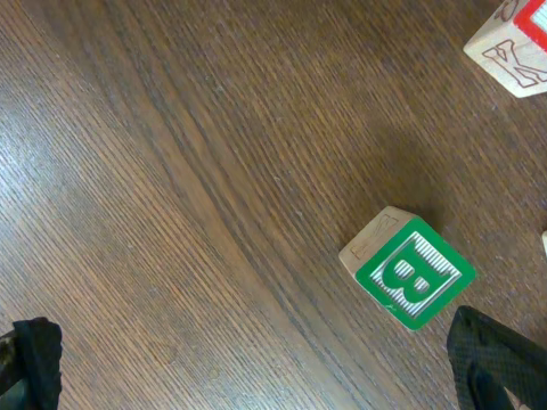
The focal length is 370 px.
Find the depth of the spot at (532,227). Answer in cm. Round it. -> 16cm
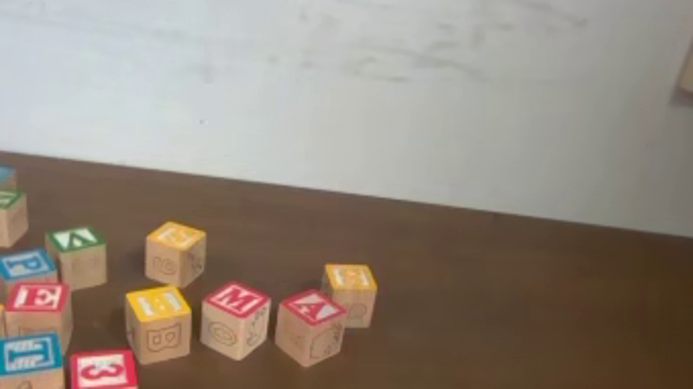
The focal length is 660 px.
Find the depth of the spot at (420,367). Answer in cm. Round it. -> 41cm
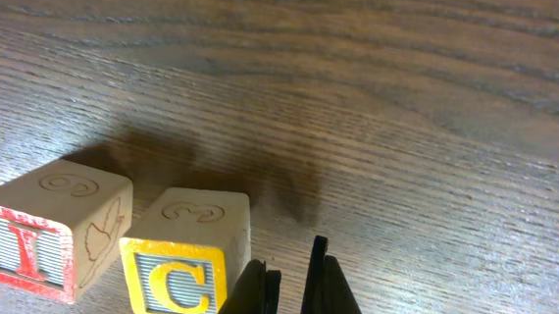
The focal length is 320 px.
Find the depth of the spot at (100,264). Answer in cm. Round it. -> 10cm
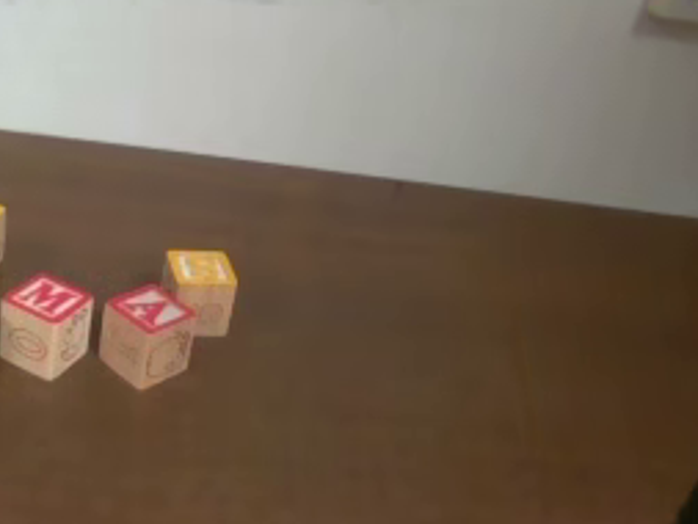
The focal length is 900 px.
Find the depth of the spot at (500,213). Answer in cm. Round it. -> 66cm
